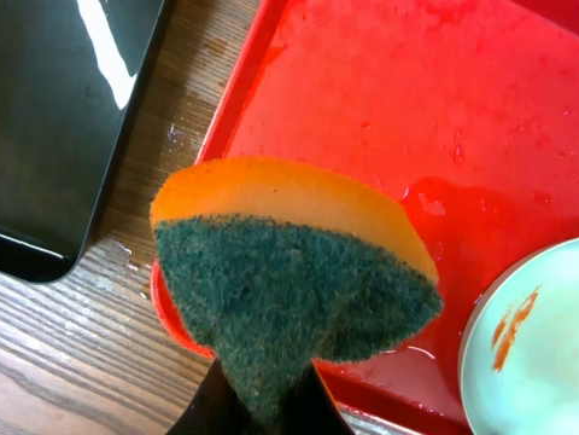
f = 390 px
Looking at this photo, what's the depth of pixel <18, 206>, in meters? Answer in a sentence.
The range from the camera to pixel <18, 206> is 0.242m.
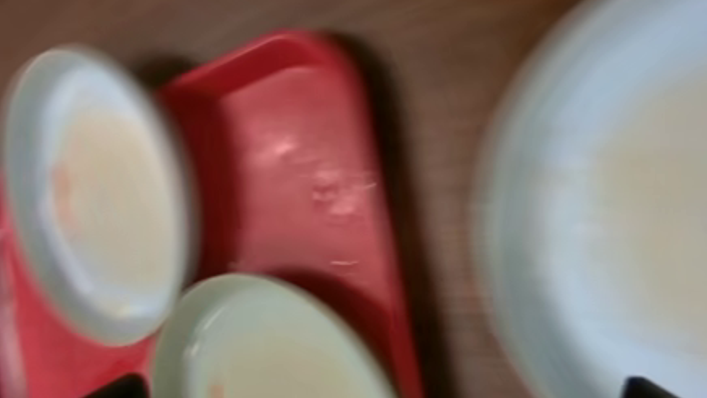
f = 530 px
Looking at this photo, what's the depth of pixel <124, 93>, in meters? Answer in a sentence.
The range from the camera to pixel <124, 93> is 0.319m.
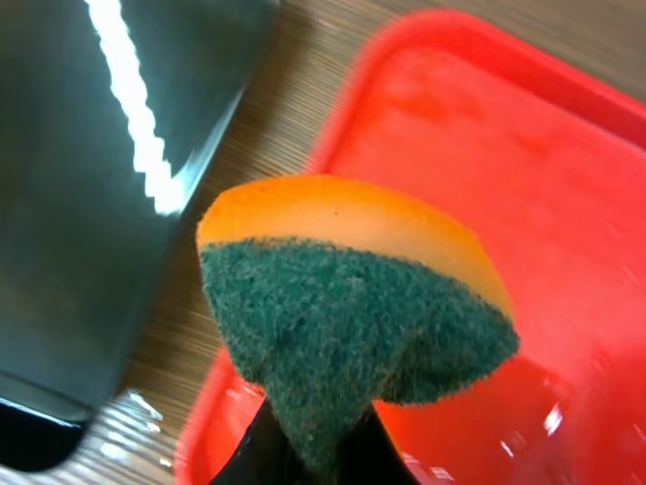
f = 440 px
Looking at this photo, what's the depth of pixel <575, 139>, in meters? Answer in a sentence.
The range from the camera to pixel <575, 139> is 0.242m.
